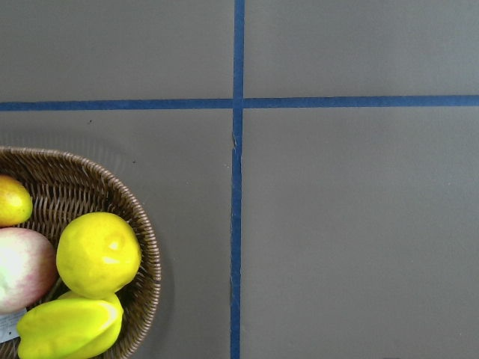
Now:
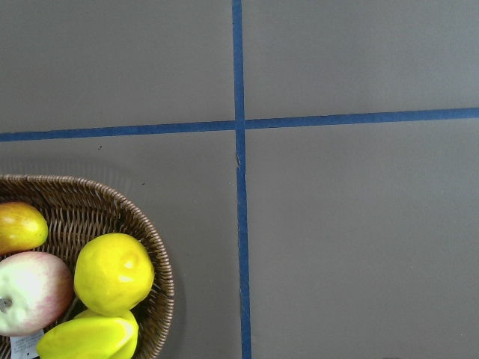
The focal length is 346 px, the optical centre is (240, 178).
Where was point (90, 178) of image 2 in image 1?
[77, 153]
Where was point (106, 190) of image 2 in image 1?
[93, 166]
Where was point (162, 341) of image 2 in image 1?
[147, 326]
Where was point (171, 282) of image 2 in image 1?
[158, 266]
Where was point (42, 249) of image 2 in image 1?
[27, 226]
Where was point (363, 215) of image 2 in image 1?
[364, 204]
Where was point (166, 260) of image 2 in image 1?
[154, 243]
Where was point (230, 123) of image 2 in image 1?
[227, 101]
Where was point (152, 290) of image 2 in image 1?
[139, 273]
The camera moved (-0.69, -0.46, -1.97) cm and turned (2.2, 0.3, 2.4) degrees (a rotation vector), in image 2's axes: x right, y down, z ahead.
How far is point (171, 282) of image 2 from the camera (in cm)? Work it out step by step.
Same point in image 1: (158, 266)
Lens distortion: small
Corrected for the turn = (158, 266) rotated by (-2.2, -0.3, -2.4) degrees = (159, 284)
Parallax in x = 159 - 171 = -12 px
Pixels from centre = 159 - 240 = -81 px
Depth = (focal length * move right - pixels from centre * move ahead) / parallax = (346 * (-0.69) - (-81) * (-1.97)) / (-12) = (-238.74 - 159.57) / (-12) = -398.31 / (-12) = 33.2 cm
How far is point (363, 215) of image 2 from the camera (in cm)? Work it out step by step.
Same point in image 1: (364, 204)
Lens distortion: small
Corrected for the turn = (364, 204) rotated by (-2.2, -0.3, -2.4) degrees = (364, 212)
Parallax in y = 212 - 215 = -3 px, too small to triangulate
Depth by eye: about 35.9 cm
